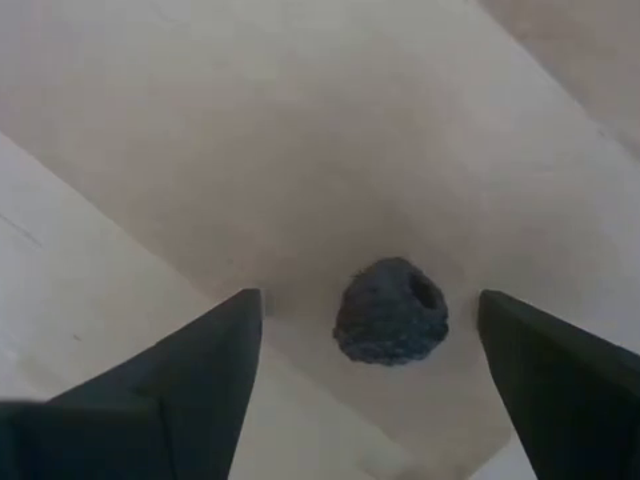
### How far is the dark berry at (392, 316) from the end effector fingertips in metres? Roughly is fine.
0.01 m

